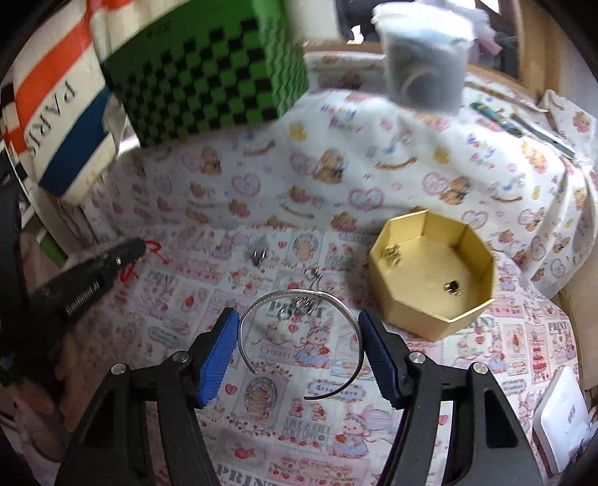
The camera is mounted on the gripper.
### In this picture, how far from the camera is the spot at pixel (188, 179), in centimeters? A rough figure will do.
Around 25 cm

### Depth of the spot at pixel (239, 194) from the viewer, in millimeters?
Around 261 mm

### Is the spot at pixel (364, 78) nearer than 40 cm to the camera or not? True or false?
True

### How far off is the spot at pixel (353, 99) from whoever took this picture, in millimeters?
Around 176 mm

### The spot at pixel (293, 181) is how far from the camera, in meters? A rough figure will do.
Around 0.23 m

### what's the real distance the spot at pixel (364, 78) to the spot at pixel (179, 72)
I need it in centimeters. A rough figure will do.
Around 20 cm

